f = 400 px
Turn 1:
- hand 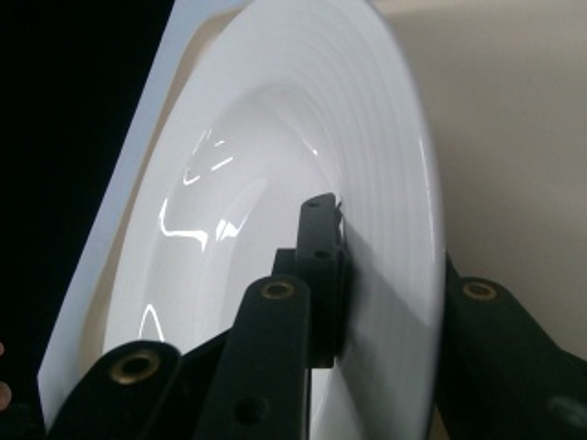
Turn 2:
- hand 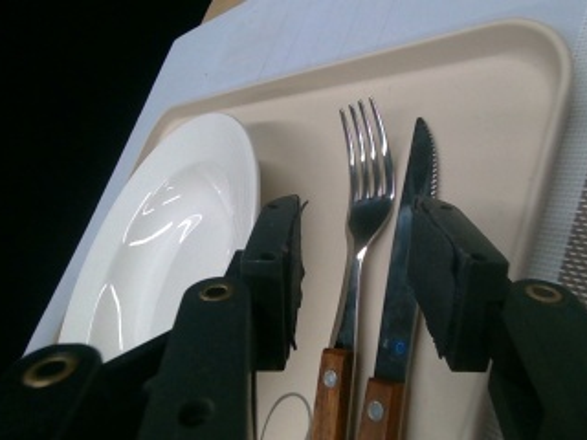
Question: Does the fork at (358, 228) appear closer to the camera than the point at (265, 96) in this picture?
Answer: Yes.

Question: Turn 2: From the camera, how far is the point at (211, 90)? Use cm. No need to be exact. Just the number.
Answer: 37

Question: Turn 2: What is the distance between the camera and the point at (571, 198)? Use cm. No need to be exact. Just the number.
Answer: 11

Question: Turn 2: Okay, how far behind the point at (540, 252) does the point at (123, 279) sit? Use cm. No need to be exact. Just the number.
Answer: 18

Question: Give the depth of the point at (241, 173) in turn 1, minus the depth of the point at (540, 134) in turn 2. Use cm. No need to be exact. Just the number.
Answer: 6

